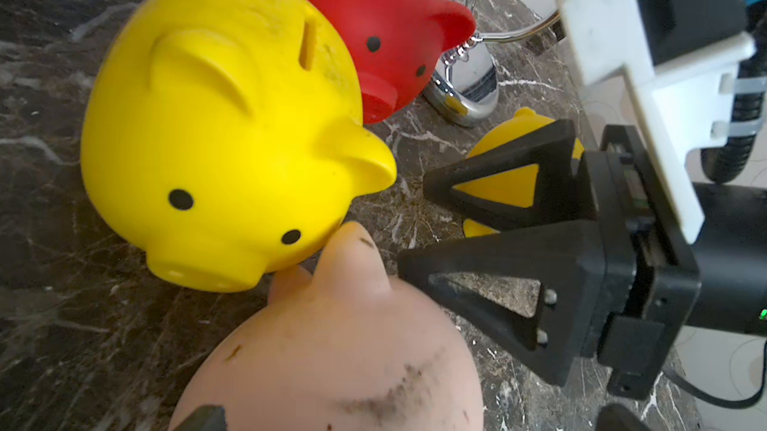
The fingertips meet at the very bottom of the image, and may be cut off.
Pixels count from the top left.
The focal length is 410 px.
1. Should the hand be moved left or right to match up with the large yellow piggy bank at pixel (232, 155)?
The large yellow piggy bank at pixel (232, 155)? left.
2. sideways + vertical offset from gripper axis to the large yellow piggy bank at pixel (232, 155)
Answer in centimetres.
Move 5.2 cm left and 4.3 cm up.
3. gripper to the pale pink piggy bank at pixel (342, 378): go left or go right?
I'd say left.
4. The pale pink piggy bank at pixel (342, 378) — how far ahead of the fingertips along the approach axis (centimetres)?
Roughly 2.1 cm.
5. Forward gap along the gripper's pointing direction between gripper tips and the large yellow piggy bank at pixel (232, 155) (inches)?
About 2.0 in, forward only.
